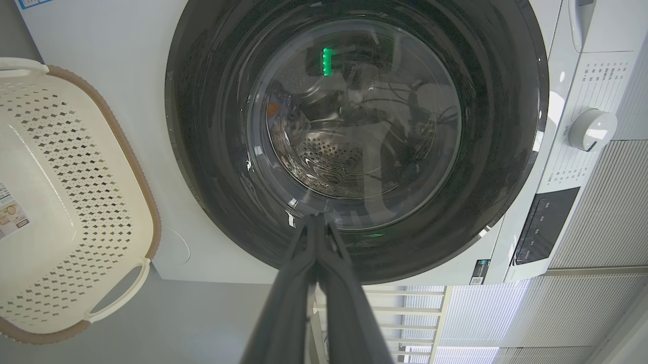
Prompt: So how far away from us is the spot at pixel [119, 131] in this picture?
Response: 31.9 cm

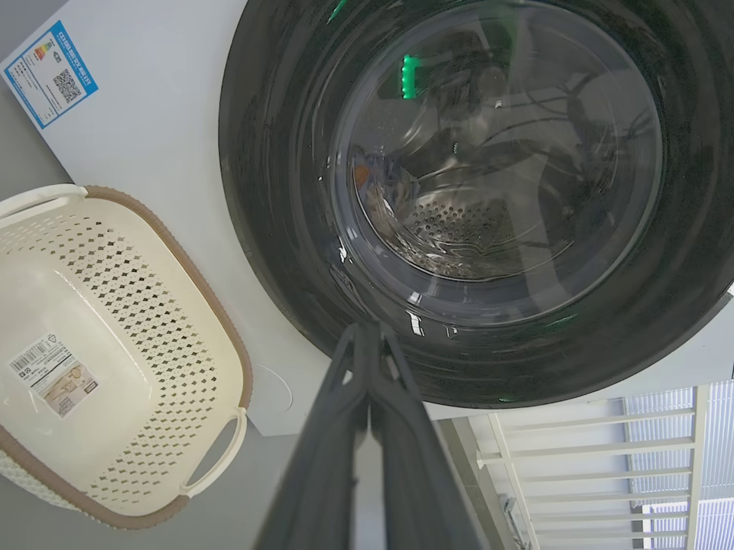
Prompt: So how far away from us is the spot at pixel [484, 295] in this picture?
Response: 39.1 cm

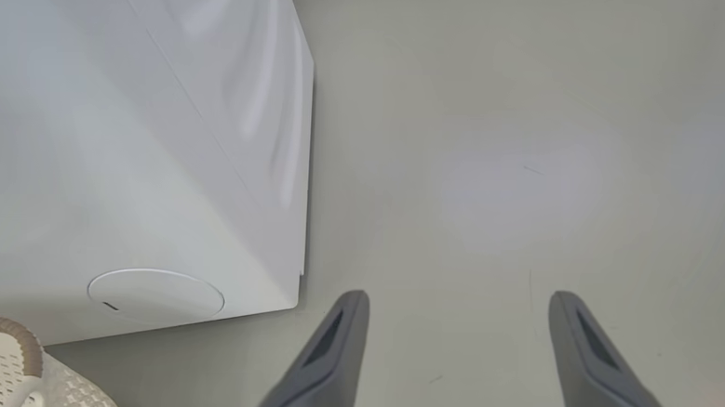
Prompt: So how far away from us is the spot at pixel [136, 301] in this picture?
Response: 40.7 cm

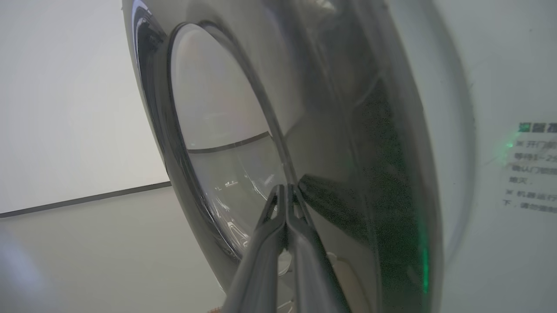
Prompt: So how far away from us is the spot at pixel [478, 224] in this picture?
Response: 10.5 cm

